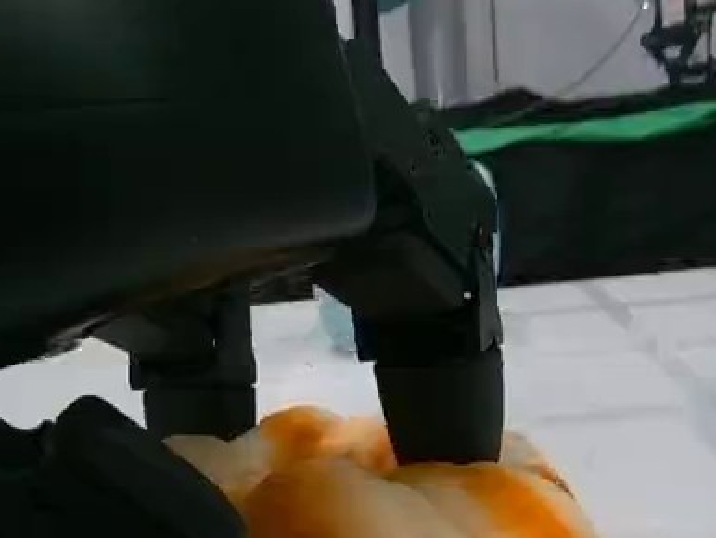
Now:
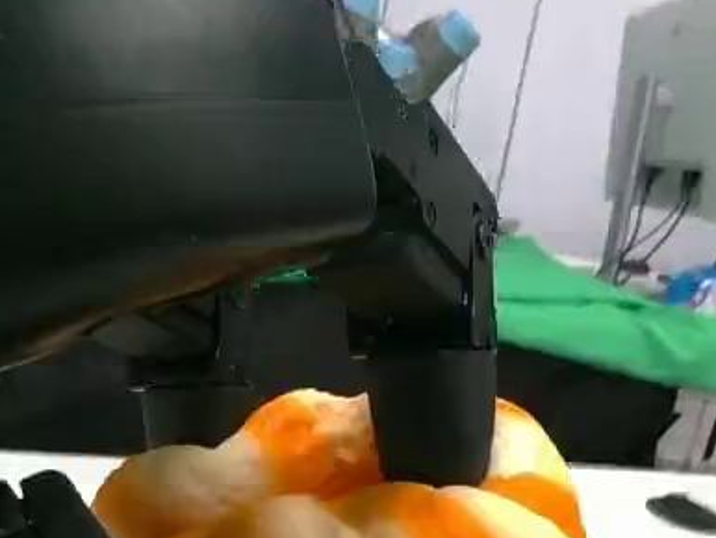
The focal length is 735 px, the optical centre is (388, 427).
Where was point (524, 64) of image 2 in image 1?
out of view
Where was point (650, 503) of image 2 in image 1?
out of view
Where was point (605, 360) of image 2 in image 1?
out of view
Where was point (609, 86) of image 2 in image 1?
out of view
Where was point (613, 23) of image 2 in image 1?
out of view
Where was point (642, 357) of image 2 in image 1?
out of view
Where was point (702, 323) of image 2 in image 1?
out of view
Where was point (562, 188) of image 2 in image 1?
out of view
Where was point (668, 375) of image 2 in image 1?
out of view
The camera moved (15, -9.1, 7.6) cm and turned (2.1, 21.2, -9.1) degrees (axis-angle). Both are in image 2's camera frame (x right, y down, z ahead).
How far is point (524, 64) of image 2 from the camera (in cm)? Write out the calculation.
In image 1: out of view, so can't triangulate
Depth ≈ 189.5 cm
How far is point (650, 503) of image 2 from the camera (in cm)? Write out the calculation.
In image 1: out of view, so can't triangulate
Depth ≈ 52.8 cm
